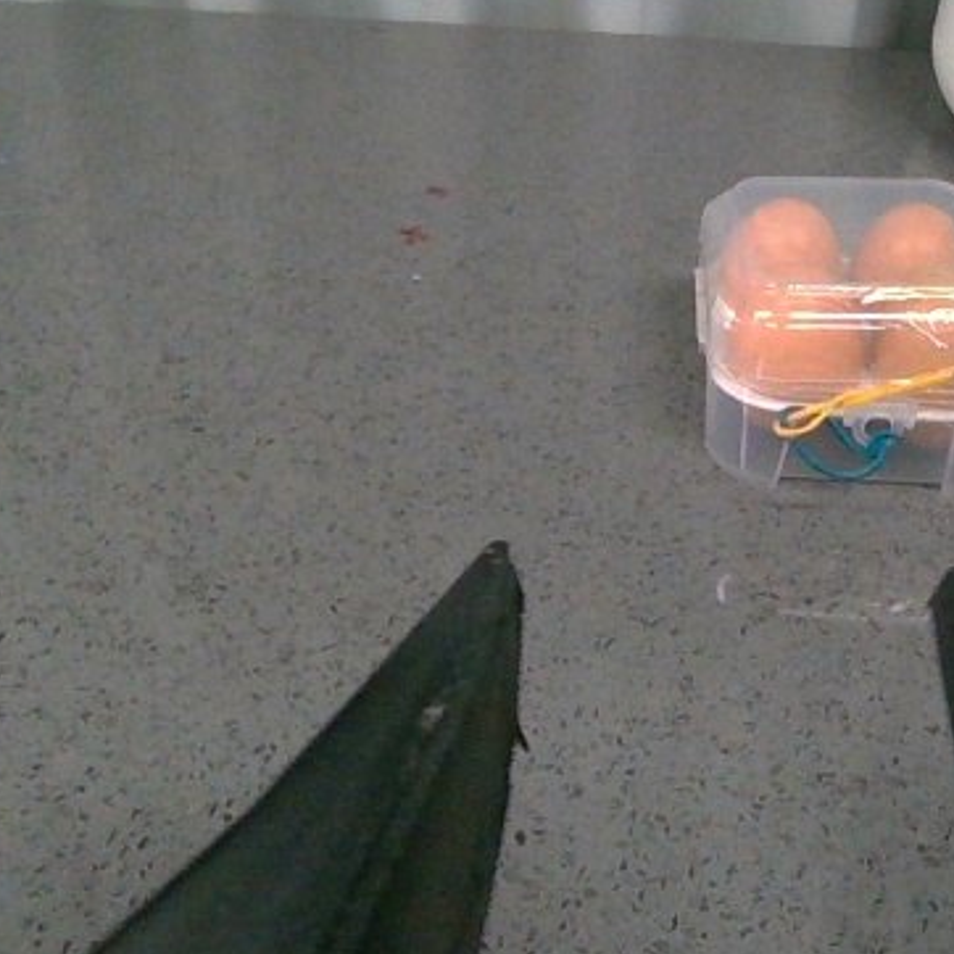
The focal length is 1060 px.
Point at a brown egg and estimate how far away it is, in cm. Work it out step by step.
Position in the image: (794, 341)
Endpoints: (726, 342), (865, 342)
Apparent size = 865 - 726 = 139 px
Real size ~ 4.1 cm
Depth = focal length * real size / apparent size = 1060 * 4.1 / 139 = 31.3 cm
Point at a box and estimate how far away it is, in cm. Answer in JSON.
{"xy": [863, 304], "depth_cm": 31.5}
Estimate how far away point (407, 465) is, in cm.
32.9
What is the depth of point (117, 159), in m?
0.52
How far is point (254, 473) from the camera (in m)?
0.32
